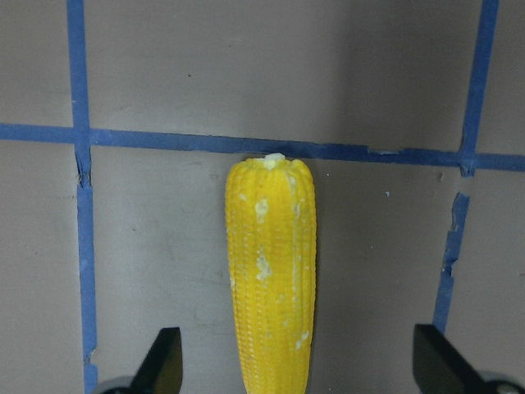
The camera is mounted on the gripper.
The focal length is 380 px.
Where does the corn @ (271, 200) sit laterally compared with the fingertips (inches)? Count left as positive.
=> 0.4
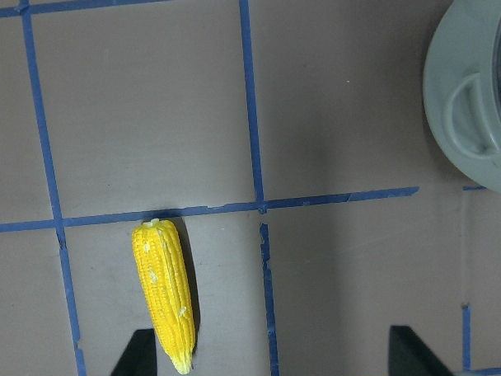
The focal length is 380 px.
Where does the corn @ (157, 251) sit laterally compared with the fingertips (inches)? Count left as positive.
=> 4.0
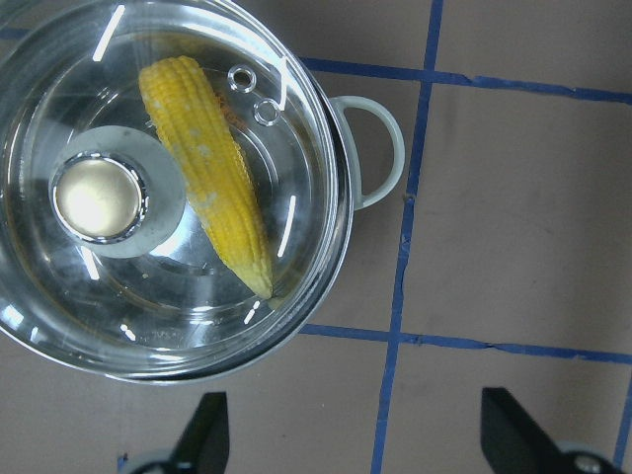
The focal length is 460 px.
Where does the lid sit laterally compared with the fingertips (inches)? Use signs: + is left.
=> 3.5
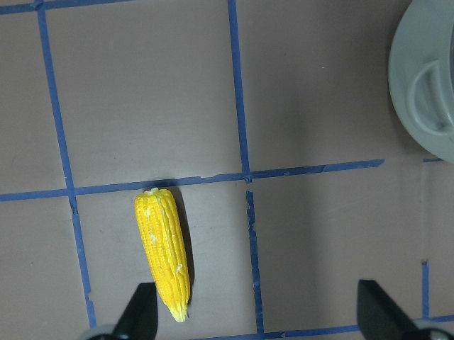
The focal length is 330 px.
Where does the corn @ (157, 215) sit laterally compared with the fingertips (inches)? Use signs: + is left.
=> 4.0
